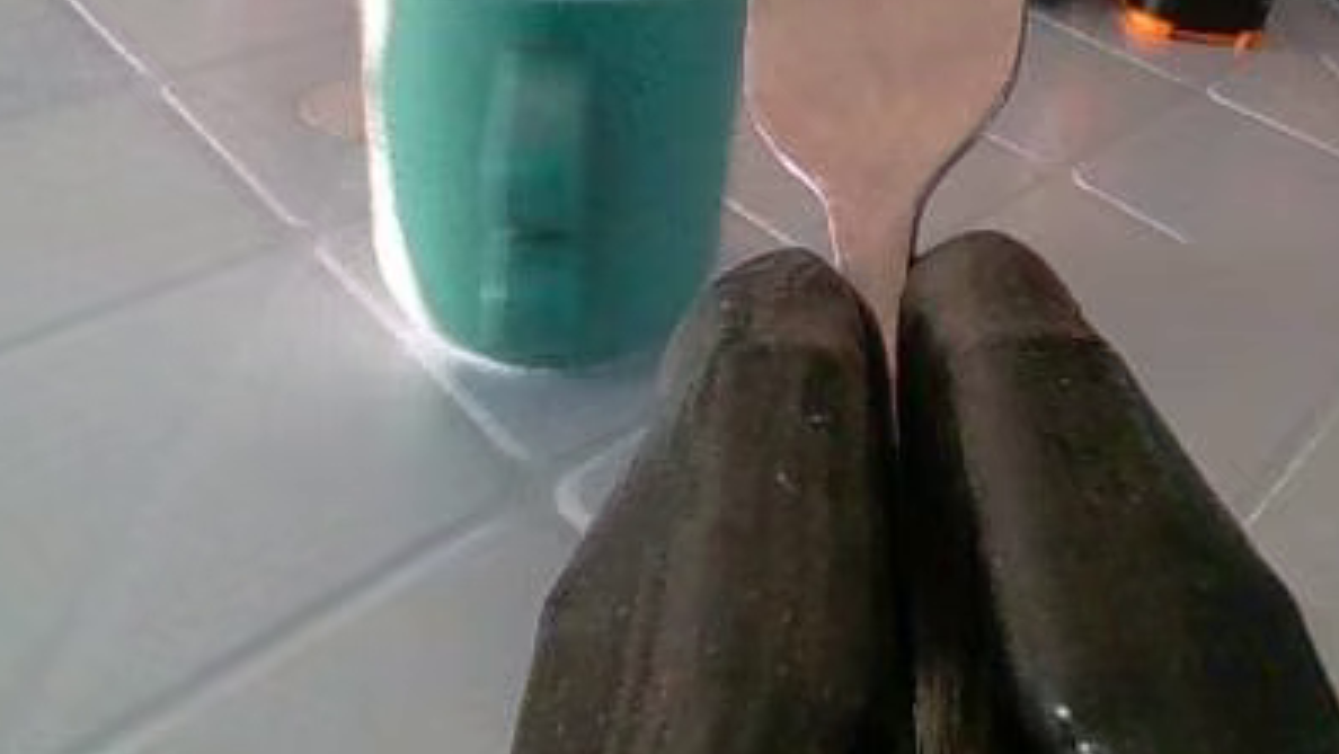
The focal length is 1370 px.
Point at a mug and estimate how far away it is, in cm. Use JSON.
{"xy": [552, 21], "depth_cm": 24.6}
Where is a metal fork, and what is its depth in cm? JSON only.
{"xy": [884, 49], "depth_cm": 11.2}
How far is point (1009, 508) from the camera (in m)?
0.07
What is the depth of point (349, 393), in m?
0.29
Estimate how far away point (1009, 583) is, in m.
0.06
